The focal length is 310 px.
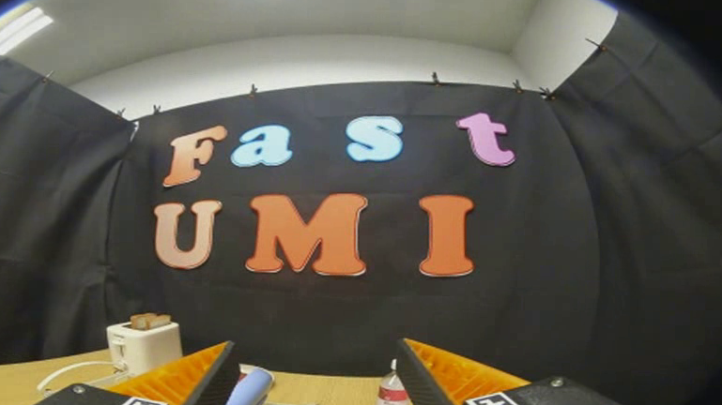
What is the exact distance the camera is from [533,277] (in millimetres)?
743

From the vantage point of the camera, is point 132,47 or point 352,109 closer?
point 352,109

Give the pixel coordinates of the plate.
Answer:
(243, 404)

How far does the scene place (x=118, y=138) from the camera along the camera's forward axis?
37.30 inches

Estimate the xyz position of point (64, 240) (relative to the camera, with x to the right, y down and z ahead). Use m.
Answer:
(-0.996, 0.108, 0.673)

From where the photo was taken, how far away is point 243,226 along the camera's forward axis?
82.8 cm

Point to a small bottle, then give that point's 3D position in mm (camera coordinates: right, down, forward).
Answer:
[391, 398], at (67, 362, 404)

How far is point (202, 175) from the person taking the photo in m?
0.895

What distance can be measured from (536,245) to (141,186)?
1.308 m

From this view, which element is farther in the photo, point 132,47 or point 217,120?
point 132,47

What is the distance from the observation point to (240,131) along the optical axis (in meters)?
0.937

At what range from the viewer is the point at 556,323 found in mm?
686

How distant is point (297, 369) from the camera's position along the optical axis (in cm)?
68.5

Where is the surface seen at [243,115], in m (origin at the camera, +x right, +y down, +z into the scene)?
(-0.384, -0.352, 0.959)

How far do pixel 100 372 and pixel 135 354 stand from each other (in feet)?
0.514

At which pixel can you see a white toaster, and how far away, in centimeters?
[145,343], 48.2 centimeters

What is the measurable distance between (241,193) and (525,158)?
0.876 meters

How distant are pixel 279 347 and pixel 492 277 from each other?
2.010ft

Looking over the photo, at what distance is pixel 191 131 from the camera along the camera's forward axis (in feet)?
3.144
